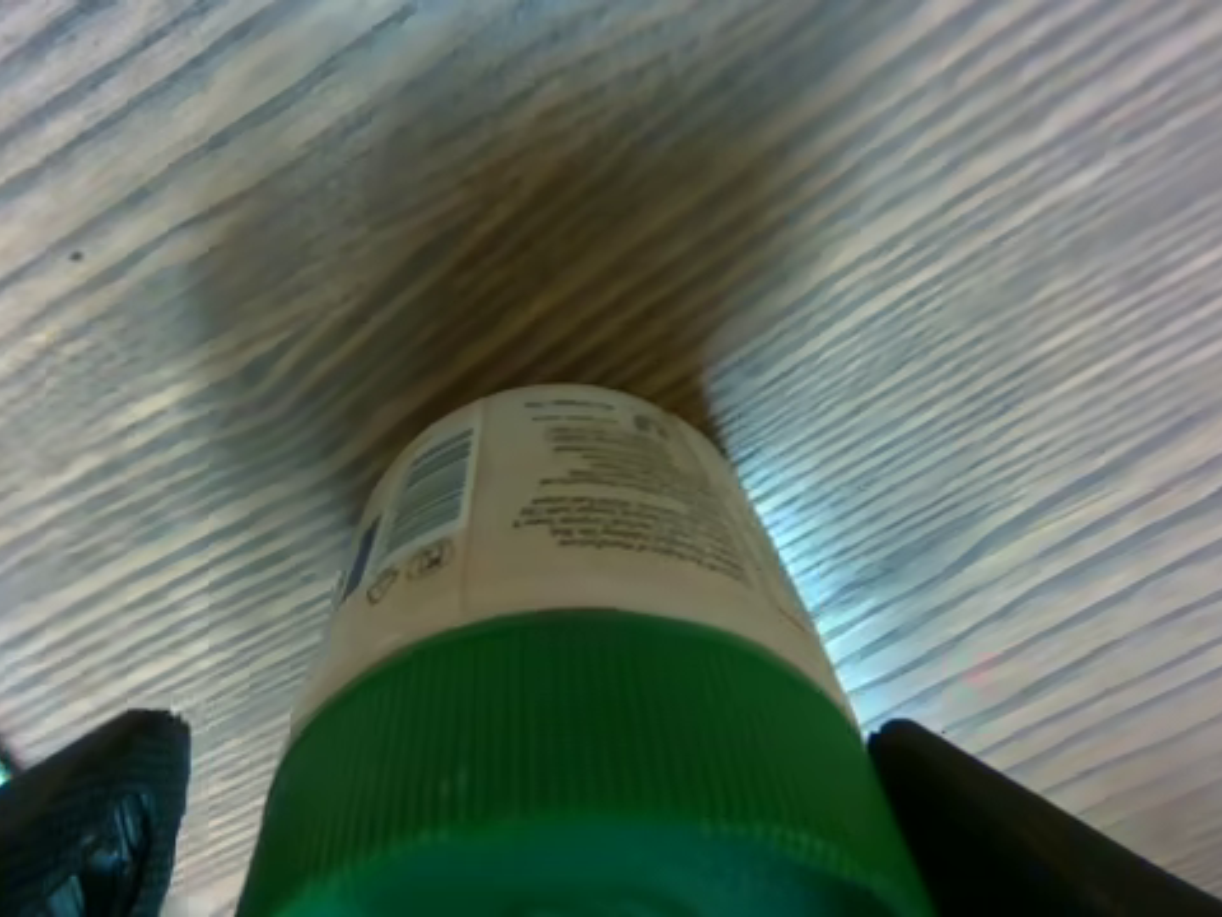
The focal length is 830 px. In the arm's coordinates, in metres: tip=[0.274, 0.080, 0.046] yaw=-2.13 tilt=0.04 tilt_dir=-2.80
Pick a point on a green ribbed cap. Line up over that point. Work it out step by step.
Green ribbed cap: at (581, 762)
Where the gripper would land: (518, 517)
Gap right in the image ~ 0.004 m
Gap up in the image ~ 0.024 m, after correcting for the viewing angle (in raw pixels, the point is below the landing spot)
Image right, in the arm's axes = (cos(yaw), sin(yaw)) = (cos(-2.13), sin(-2.13)) = (-0.531, -0.848)
Image up, in the arm's axes = (-sin(yaw), cos(yaw)) = (0.848, -0.531)
Move = gap right * image right + gap up * image up = 0.004 * (-0.531, -0.848) + 0.024 * (0.848, -0.531) = (0.018, -0.016) m
Goal = tip + move = (0.274, 0.080) + (0.018, -0.016) = (0.292, 0.064) m
Distance to move = sqrt(0.018**2 + (-0.016)**2) = 0.024 m
Lined up to begin with (within 0.02 m)? 0.024 >= 0.02, so no
